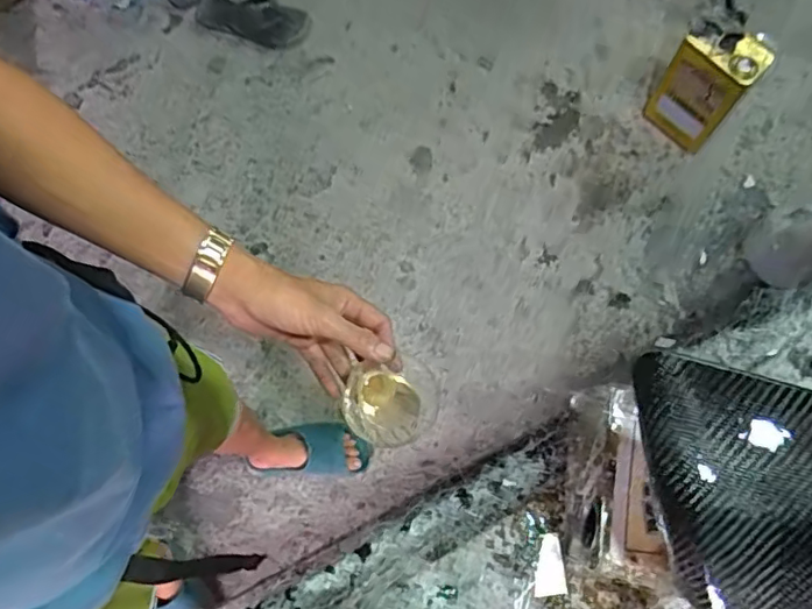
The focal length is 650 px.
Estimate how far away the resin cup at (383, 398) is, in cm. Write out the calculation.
Edge pixels: (340, 404), (437, 404)
Real span ~ 8.3 cm
Apparent span = 437 - 340 = 97 px
Distance = focal length * real span / apparent span = 650 * 8.3 / 97 = 55.6 cm
